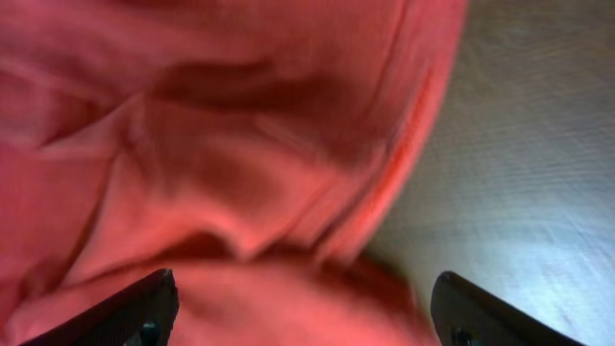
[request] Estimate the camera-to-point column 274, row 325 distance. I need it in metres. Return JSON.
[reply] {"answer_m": 0.175}
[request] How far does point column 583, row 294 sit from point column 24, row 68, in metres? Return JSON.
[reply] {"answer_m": 0.295}
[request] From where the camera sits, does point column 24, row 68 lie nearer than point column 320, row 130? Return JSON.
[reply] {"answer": false}
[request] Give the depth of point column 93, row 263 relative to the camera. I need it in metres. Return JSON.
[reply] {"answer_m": 0.194}
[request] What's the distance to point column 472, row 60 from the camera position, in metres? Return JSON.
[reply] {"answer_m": 0.119}
